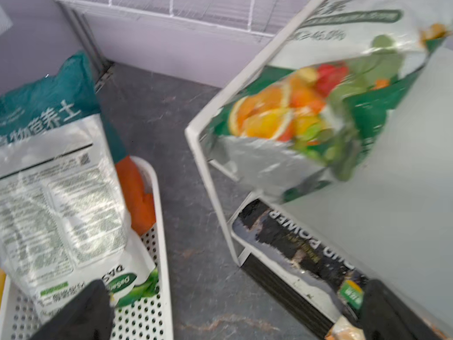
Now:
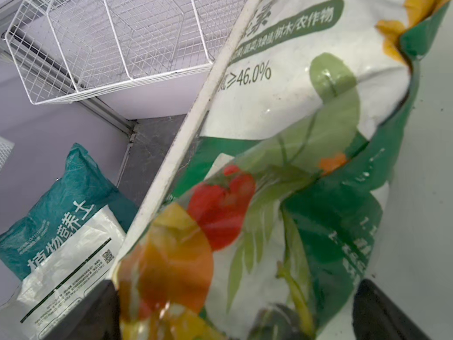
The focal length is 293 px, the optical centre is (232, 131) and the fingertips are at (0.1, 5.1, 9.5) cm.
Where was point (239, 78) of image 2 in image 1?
[314, 36]
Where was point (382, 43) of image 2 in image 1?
[418, 39]
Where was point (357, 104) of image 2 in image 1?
[400, 60]
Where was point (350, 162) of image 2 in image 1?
[388, 87]
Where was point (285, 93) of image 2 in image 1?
[355, 50]
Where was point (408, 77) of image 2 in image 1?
[425, 58]
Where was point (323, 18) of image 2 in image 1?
[388, 17]
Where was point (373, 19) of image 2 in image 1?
[415, 27]
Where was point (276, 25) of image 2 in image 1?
[351, 13]
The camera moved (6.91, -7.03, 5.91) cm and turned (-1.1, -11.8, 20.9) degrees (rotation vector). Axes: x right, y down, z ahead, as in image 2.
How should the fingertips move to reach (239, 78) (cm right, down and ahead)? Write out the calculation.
In image 1: (314, 36)
Lens distortion: small
Corrected for the turn = (314, 36) rotated by (1.1, 11.8, -20.9) degrees = (338, -13)
Parallax in x = 338 − 239 = 99 px
Pixels from centre = 338 − 232 = 106 px
Depth = (focal length × move right − pixels from centre × move ahead) ÷ parallax = (293 × 6.91 − 106 × 5.91) ÷ 99 = (2024.63 − 626.46) ÷ 99 = 1398.17 ÷ 99 = 14.1 cm
Right of the camera = (x − centre x) × depth ÷ focal length = (239 − 232) × 14.1 ÷ 293 = 0.3 cm
Down from the camera = (y − centre y) × depth ÷ focal length = (78 − 131) × 14.1 ÷ 293 = -2.6 cm
Offset = (right, down, depth) − fingertips = (0.3, -2.6, 14.1) − (0.1, 5.1, 9.5) = (0.2, -7.7, 4.6) cm
Is that point where the fingertips would close? no
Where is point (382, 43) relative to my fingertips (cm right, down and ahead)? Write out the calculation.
In image 1: (418, 39)
Lens distortion: small
Corrected for the turn = (418, 39) rotated by (1.1, 11.8, -20.9) degrees = (460, -65)
Parallax in y = -65 − 43 = -108 px
Pixels from centre = -65 − 131 = -196 px
Depth = (focal length × move down − pixels from centre × move ahead) ÷ parallax = (293 × (-7.03) − (-196) × 5.91) ÷ (-108) = (-2059.79 − (-1158.36)) ÷ (-108) = -901.43 ÷ (-108) = 8.3 cm
Right of the camera ≈ 4.3 cm
Down from the camera ≈ -2.3 cm
Offset = (right, down, depth) − fingertips = (4.3, -2.3, 8.3) − (0.1, 5.1, 9.5) = (4.2, -7.4, -1.2) cm
Is that point where the fingertips would close? no
